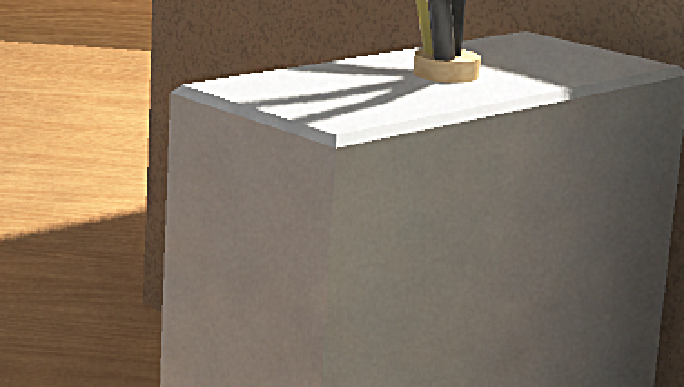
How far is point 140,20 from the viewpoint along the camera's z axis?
43.50 inches

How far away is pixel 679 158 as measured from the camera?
0.411 m

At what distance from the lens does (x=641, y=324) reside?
1.370 feet

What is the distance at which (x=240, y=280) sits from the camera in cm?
34.6

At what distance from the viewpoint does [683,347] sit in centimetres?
43.3

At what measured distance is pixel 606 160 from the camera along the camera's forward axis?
387 millimetres
